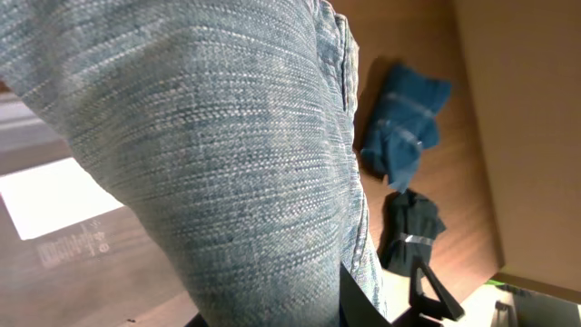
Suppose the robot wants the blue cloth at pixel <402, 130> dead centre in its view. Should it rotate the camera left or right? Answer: Right.
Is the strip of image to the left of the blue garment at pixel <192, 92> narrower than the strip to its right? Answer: Yes.
